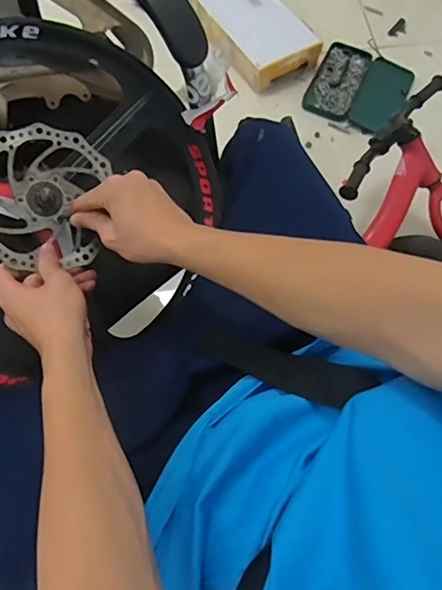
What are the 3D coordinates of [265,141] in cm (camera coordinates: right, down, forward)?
(6.0, -20.7, 67.3)

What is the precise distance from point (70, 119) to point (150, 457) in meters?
0.500

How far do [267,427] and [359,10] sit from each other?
1.447 meters

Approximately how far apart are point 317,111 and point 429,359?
3.712 ft

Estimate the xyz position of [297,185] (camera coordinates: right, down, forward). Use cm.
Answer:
(9.9, -14.3, 65.2)

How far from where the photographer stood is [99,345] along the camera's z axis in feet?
1.927

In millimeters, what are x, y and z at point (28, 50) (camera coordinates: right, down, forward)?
(-222, -282, 565)

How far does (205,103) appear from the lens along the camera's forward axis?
600 millimetres

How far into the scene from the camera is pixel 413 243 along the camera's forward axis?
105.6cm

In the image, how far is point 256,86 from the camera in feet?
4.258

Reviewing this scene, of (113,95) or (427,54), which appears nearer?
(113,95)

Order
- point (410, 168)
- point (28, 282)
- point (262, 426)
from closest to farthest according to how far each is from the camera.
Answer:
point (262, 426) → point (28, 282) → point (410, 168)

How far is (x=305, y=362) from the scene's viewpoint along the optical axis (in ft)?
1.346

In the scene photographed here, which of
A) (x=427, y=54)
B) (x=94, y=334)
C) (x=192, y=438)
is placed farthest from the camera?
(x=427, y=54)

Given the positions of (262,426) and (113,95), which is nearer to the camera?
(262,426)

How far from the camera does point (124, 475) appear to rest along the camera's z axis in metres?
0.368

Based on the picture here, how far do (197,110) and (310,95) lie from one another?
0.842 metres

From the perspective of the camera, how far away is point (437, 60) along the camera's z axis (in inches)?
55.27

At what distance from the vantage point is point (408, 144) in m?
1.017

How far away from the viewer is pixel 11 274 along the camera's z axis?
1.626ft

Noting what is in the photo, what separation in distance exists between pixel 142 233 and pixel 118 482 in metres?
0.208

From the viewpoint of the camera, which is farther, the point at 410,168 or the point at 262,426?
the point at 410,168

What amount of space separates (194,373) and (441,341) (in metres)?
0.262
